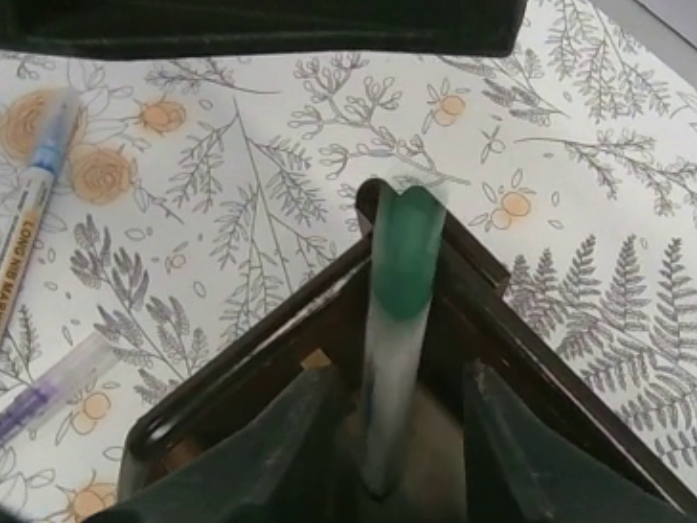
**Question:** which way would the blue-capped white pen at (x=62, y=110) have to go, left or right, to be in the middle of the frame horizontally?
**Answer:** Right.

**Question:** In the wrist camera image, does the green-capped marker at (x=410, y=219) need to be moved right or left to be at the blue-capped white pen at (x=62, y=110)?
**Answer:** Left.

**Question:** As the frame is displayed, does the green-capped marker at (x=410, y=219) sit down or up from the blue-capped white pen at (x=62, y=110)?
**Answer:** Down.

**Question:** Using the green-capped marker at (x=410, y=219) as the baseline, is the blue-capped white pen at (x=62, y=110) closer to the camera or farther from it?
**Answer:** Farther.

